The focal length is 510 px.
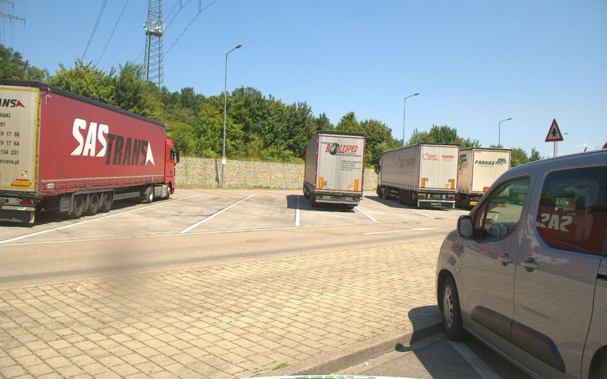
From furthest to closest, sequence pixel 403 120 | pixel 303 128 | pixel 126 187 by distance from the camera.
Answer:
1. pixel 403 120
2. pixel 303 128
3. pixel 126 187

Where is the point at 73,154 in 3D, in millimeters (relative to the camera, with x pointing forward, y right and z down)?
(16797, -7736, -994)

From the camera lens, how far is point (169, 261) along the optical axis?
31.5 ft

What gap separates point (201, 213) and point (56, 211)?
6764 millimetres

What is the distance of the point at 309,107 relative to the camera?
6293 centimetres

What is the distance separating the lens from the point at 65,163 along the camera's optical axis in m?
16.3

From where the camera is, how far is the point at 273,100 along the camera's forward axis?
6157cm

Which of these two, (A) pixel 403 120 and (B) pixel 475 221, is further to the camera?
(A) pixel 403 120

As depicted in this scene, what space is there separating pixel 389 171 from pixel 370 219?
1976 cm

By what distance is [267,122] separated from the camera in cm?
5745

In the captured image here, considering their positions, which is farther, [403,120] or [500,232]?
[403,120]

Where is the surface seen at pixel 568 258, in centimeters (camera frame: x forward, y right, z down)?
(320, 163, 43)

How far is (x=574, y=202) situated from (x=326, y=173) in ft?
76.4

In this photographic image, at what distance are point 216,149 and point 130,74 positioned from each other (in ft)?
35.2

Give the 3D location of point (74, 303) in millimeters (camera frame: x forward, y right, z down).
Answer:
(5727, -2629, 1252)

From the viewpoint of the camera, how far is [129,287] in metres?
6.68

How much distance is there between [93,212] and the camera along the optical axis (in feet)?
61.5

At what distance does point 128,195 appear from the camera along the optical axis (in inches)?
989

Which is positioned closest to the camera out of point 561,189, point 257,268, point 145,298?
point 561,189

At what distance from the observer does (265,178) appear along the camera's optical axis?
52521mm

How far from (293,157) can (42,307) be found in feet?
174

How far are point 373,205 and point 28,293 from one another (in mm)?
28024

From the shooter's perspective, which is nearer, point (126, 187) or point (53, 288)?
point (53, 288)
